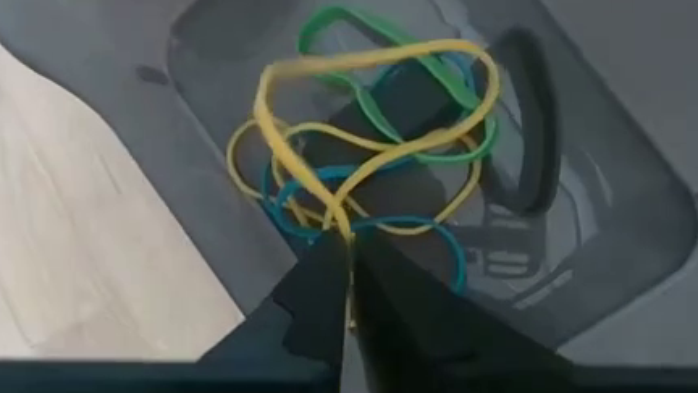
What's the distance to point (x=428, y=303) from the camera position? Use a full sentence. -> The distance between the lens and point (x=428, y=303) is 2.9 inches.
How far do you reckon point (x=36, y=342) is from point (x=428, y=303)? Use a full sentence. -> A straight line from point (x=36, y=342) to point (x=428, y=303) would be 7.6 inches long.
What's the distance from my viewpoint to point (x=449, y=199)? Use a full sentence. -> The camera sees point (x=449, y=199) at a depth of 7.2 inches.
